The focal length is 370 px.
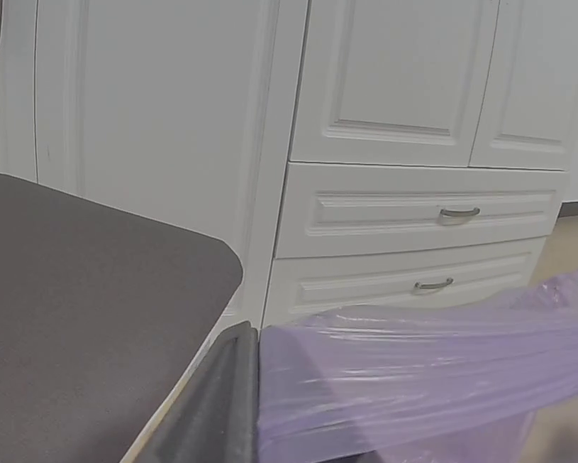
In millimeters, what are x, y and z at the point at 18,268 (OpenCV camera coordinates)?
(-206, 39, 245)

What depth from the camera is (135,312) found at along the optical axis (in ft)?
0.79

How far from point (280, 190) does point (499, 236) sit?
0.58m

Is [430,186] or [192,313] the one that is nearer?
[192,313]

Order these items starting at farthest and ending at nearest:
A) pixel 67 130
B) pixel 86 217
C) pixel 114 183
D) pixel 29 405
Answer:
pixel 114 183 → pixel 67 130 → pixel 86 217 → pixel 29 405

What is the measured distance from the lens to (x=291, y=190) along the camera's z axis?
619mm

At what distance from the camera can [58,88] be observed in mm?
434

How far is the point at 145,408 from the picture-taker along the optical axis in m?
0.19

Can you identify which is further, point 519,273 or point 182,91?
point 519,273

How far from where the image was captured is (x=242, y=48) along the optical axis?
1.592 feet

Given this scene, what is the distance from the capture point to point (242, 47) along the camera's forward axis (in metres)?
0.48

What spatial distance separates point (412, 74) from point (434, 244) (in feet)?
1.22

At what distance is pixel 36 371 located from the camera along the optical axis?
175 mm

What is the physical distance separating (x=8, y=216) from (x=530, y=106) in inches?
37.34

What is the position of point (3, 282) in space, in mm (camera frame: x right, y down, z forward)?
(-205, 48, 228)

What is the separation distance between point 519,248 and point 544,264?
0.61m

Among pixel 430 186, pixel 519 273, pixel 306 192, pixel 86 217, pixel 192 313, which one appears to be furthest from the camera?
pixel 519 273

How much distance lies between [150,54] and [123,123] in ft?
0.36

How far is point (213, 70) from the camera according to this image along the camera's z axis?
0.49 m

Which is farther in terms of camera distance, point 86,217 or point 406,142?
point 406,142

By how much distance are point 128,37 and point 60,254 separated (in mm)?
330

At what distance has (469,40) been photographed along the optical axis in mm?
590

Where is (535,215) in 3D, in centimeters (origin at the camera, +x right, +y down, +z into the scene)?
(63.3, -1.4, 86.6)
